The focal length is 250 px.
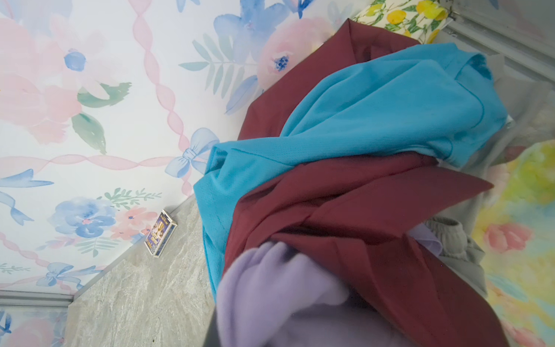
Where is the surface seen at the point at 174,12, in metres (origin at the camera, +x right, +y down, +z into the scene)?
(-0.146, -0.214, 0.328)

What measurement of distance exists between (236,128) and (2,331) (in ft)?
2.726

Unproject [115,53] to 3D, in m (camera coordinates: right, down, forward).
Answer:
(-0.241, -0.167, 0.330)

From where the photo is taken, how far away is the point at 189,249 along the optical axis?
0.517 meters

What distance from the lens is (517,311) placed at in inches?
10.85

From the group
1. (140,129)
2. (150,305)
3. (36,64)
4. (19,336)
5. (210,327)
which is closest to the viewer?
(210,327)

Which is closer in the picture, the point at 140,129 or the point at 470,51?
the point at 470,51

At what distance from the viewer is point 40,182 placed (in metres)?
0.418

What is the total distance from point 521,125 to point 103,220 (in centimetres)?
74.5

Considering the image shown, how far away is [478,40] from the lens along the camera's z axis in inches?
15.96

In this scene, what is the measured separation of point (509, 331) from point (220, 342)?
31.7 cm

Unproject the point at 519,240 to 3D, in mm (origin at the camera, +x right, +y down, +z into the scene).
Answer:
(227, 59, 287)

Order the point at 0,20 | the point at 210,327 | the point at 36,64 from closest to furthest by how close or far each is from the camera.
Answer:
the point at 210,327
the point at 0,20
the point at 36,64

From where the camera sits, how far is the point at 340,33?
0.401 m

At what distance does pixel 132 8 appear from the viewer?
30.4 centimetres

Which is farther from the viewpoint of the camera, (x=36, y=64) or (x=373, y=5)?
(x=373, y=5)

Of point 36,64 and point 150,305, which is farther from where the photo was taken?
point 150,305

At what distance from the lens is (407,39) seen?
14.59 inches

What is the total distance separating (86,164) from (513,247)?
62.1cm

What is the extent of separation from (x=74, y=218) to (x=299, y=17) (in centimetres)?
61.9

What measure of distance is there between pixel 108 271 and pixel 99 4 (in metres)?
0.668

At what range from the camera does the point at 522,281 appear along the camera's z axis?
0.279 metres

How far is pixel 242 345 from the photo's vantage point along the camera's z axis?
2.68 inches
